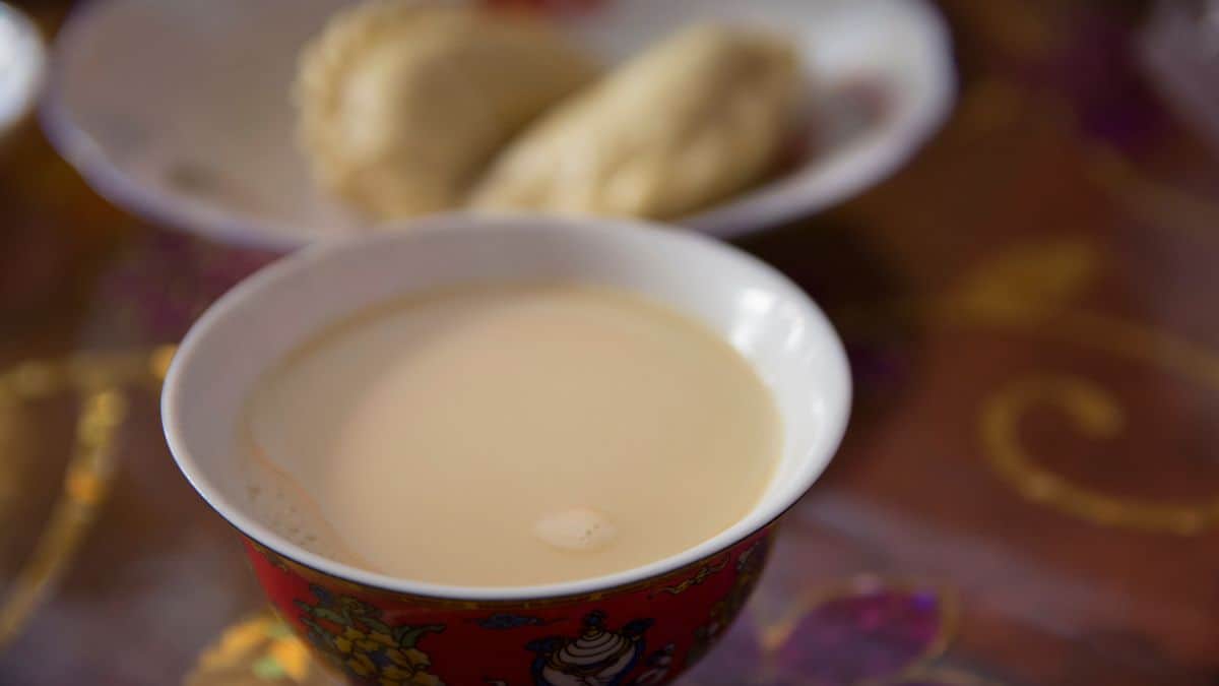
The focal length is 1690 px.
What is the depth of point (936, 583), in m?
0.326
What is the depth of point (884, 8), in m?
0.474
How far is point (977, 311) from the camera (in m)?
0.399
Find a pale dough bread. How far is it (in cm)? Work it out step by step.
Pixel: (656, 132)
Opposite edges: (473, 202), (797, 73)
Size in pixels = sqrt((797 - 473)**2 + (202 - 73)**2) = 349 px
True size ~ 8.6 cm
Distance = focal length * true size / size in pixels = 1690 * 8.6 / 349 = 41.6 cm
